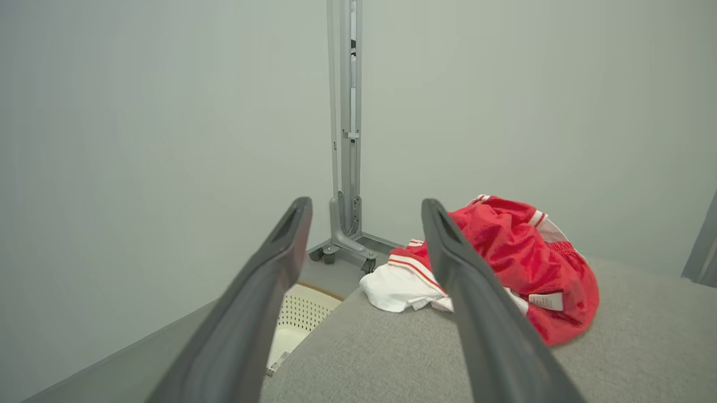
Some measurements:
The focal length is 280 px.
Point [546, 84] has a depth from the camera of 0.68 m.
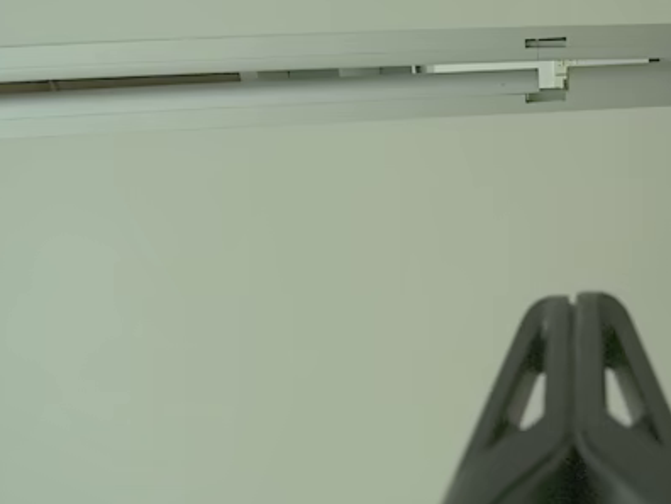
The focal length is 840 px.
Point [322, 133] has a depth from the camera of 0.79 m.
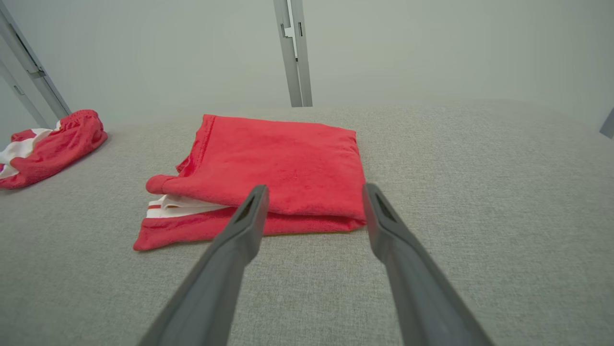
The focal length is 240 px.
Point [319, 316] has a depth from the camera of 0.17 m.
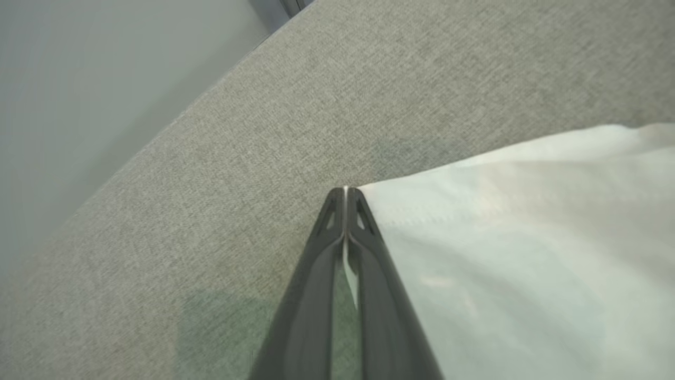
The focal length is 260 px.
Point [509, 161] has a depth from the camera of 0.10 m.
